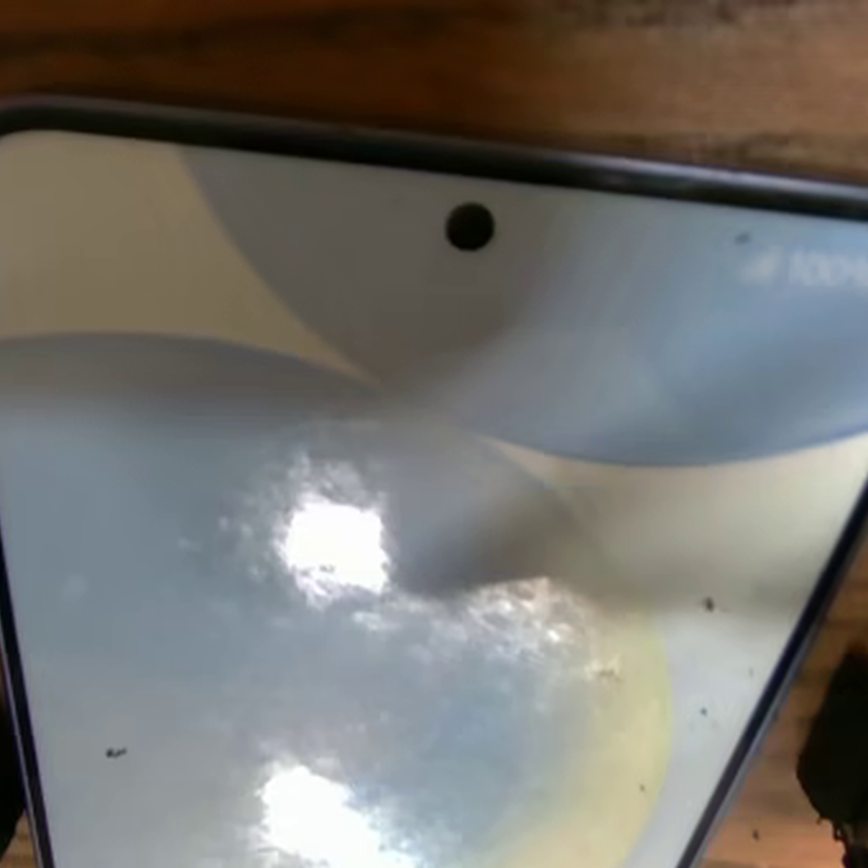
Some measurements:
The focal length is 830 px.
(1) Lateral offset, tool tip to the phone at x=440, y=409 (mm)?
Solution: Right 6 mm
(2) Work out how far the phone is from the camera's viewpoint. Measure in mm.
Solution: 71 mm
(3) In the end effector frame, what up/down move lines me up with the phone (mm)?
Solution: Up 45 mm
